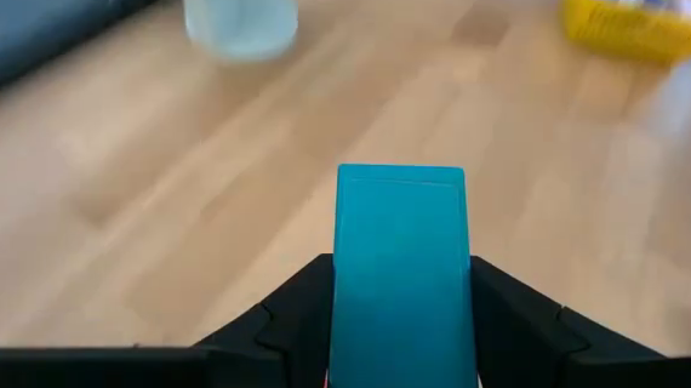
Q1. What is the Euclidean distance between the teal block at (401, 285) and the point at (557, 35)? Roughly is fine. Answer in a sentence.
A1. I get 453 millimeters.

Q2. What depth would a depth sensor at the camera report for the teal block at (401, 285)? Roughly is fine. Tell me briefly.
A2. About 93 millimeters.

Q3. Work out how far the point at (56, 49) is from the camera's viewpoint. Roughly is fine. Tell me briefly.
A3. Estimated at 335 millimeters.

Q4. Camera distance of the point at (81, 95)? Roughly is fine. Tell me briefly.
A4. About 318 millimeters.

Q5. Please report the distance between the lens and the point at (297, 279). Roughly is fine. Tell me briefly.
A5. Maybe 87 millimeters.

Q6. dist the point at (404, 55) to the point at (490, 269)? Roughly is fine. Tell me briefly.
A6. Around 331 millimeters.

